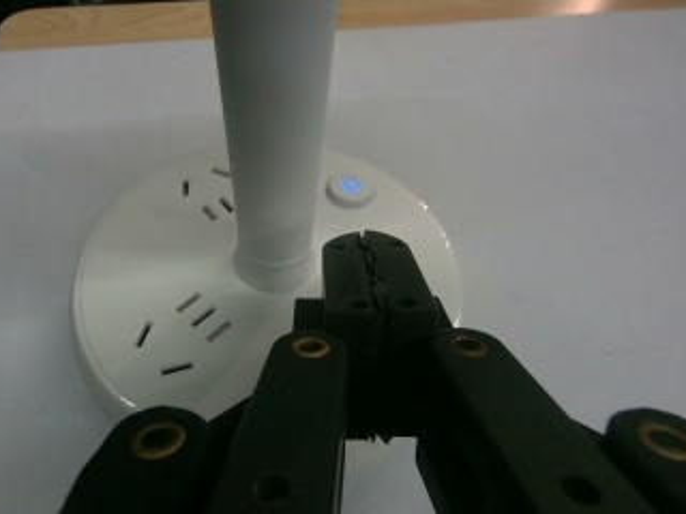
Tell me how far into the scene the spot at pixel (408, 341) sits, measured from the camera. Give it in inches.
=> Looks like 3.1 inches.
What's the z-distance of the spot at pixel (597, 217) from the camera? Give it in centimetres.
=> Looks like 21.7 centimetres.
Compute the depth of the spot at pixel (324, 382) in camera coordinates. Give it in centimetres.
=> Looks like 6.4 centimetres.
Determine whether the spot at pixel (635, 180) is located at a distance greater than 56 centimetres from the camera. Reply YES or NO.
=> NO.
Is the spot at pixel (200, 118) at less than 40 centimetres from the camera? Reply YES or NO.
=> YES.
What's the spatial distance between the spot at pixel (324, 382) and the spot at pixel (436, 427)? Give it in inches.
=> 0.8 inches
